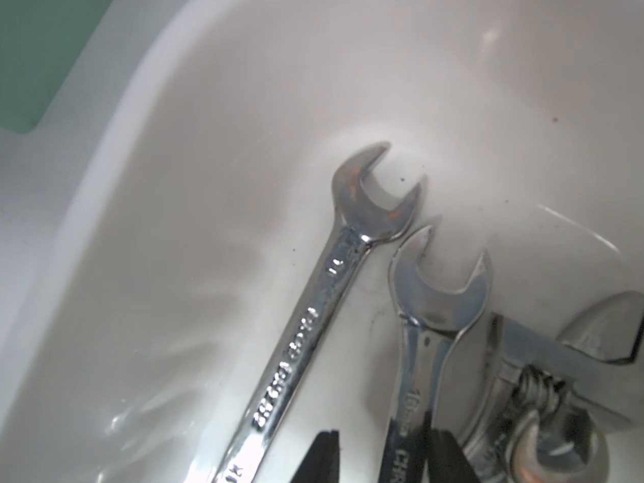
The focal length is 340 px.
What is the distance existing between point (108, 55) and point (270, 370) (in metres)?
0.115

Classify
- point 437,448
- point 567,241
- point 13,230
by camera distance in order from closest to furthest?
point 437,448, point 567,241, point 13,230

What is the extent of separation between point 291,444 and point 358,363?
0.033m

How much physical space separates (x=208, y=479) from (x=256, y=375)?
36 millimetres

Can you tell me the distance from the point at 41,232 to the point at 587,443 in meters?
0.187

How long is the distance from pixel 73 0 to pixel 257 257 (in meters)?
0.096

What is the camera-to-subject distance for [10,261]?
133 mm

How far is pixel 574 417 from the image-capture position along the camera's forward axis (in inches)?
3.61

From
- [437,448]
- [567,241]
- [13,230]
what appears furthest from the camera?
[13,230]

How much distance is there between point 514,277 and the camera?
10.6 cm

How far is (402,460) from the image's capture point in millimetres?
97

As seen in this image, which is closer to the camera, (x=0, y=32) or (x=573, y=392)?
(x=573, y=392)

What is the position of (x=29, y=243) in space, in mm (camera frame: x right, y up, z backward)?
(-96, -1, -133)

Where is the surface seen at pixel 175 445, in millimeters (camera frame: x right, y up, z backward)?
(-47, -63, -120)

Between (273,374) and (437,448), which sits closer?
(437,448)

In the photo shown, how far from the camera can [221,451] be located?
119 millimetres

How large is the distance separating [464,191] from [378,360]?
6.0 centimetres

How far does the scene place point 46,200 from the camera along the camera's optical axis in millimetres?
133

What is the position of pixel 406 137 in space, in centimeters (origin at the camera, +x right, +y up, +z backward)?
(2.9, 3.3, -11.3)

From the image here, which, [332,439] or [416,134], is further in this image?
[416,134]

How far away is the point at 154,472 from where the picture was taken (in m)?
0.120

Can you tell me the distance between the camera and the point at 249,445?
0.117 meters

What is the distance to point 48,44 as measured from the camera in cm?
12.7
